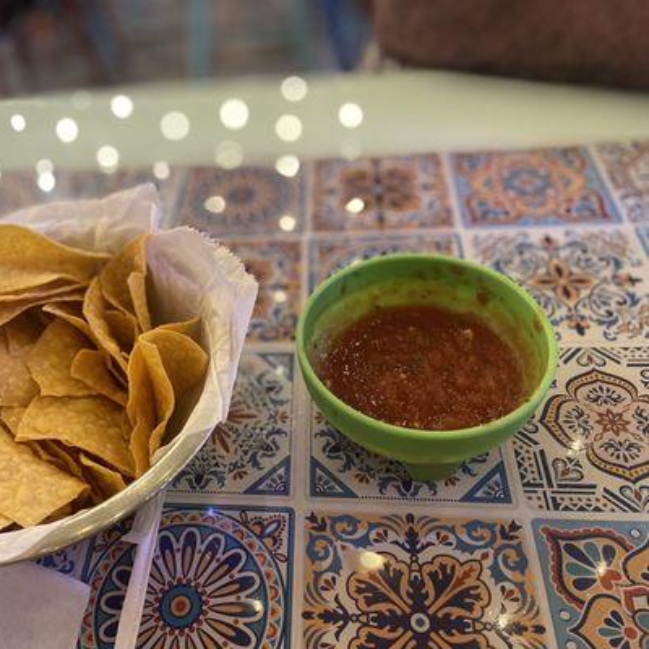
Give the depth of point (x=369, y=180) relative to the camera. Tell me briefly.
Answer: 69.4 centimetres, roughly.
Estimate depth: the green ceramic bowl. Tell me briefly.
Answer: About 53.5 centimetres.
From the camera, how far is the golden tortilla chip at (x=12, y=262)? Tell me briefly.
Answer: Roughly 53.6 centimetres.
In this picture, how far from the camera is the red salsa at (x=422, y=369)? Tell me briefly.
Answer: The red salsa at (x=422, y=369) sits about 49.7 centimetres away.
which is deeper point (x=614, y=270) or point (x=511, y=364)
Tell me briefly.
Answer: That's point (x=614, y=270).
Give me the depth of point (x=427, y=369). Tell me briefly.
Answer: It's roughly 49.7 centimetres from the lens.
